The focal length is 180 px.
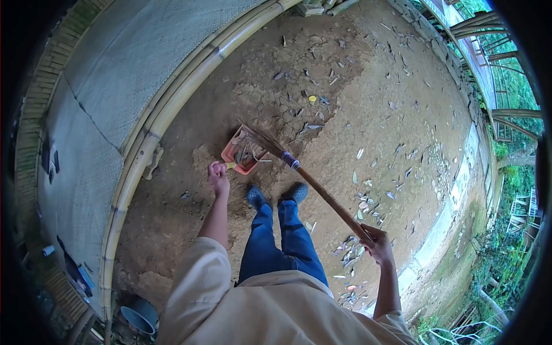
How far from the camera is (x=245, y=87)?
118.0 centimetres

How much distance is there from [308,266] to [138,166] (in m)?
0.818

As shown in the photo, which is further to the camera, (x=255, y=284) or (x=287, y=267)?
(x=287, y=267)

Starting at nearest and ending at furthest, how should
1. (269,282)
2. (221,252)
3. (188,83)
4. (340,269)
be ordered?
(221,252)
(269,282)
(188,83)
(340,269)

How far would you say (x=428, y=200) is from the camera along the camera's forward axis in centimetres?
158.7

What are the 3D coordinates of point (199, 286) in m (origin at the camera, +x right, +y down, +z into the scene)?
(-0.136, 0.187, 0.238)

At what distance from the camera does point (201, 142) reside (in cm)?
120.7

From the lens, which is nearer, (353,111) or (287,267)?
(287,267)

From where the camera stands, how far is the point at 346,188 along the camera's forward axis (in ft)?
4.498

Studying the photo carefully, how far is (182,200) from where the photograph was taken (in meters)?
1.259

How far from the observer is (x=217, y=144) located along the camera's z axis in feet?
4.015

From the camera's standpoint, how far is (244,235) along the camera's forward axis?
1.317m

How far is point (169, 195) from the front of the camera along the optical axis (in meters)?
1.211

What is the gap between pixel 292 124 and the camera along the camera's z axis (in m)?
1.270

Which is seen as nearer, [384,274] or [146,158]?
[384,274]

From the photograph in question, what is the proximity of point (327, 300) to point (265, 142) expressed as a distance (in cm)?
78.9

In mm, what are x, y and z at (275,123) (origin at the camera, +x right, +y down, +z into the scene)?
(-24, -399, 1285)

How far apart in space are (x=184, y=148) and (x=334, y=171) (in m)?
1.160

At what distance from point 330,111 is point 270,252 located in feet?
3.708

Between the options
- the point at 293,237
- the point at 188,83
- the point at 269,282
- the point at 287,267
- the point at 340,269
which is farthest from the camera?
the point at 340,269

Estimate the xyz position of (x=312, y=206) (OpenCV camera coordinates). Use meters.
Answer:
(0.265, 0.231, 1.350)

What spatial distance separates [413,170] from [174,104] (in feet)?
6.850

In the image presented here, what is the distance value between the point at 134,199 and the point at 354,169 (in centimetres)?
187.7
